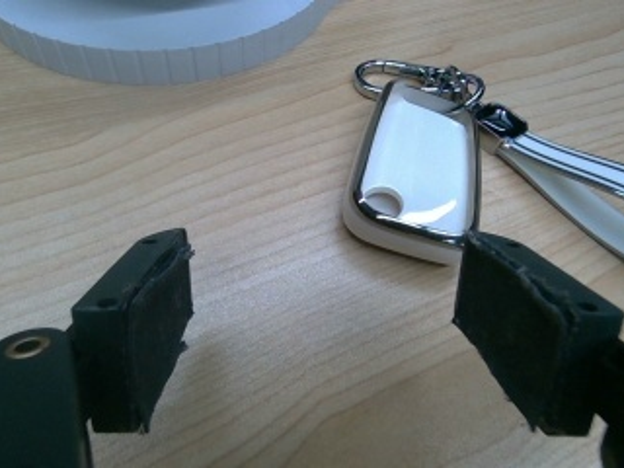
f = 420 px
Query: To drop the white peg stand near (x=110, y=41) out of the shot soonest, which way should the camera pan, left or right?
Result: Right
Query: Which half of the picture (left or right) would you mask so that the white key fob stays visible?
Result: Left
